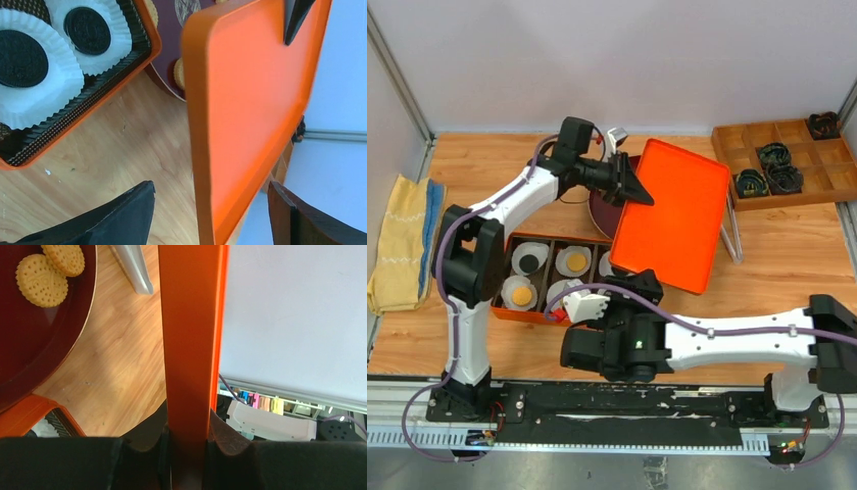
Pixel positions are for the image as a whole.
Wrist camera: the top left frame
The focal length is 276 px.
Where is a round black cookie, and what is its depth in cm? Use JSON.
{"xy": [13, 59], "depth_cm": 22.0}
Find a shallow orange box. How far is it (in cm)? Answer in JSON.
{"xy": [152, 40], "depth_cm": 30.4}
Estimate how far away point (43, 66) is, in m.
0.239
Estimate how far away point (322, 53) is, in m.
0.713
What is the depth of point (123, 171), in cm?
35.0
